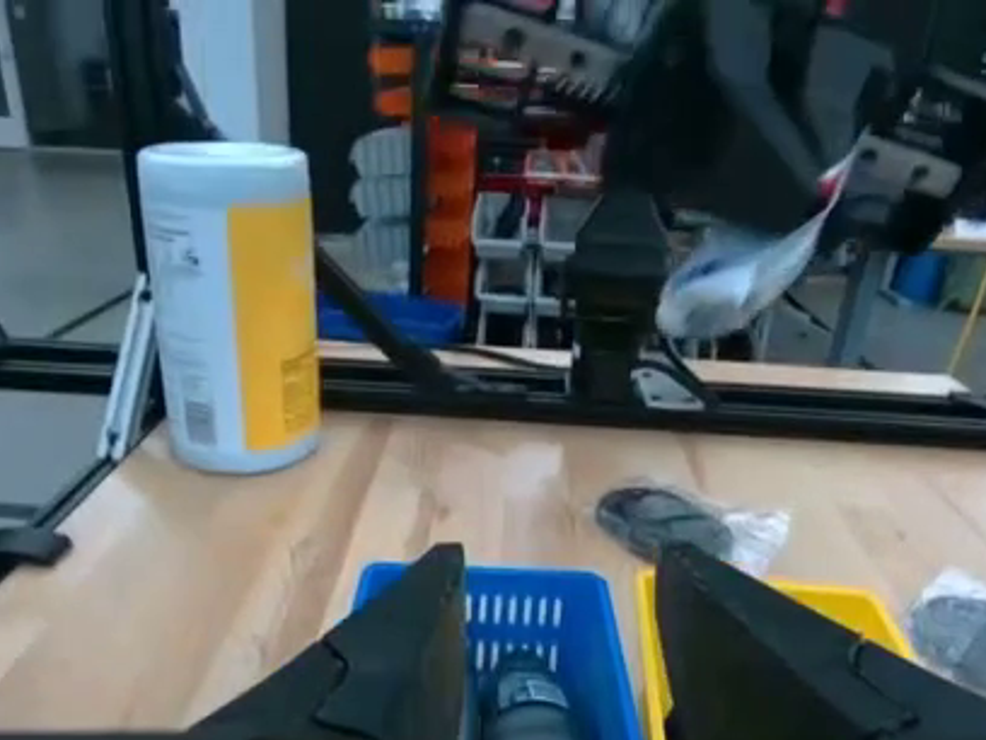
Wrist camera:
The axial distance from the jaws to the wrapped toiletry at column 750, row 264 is 11.3 centimetres.
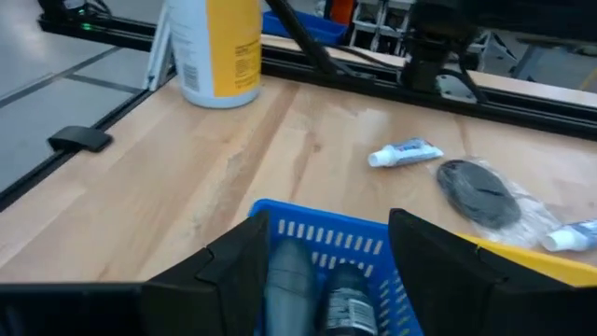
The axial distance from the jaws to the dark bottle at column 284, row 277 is 5.4 centimetres.
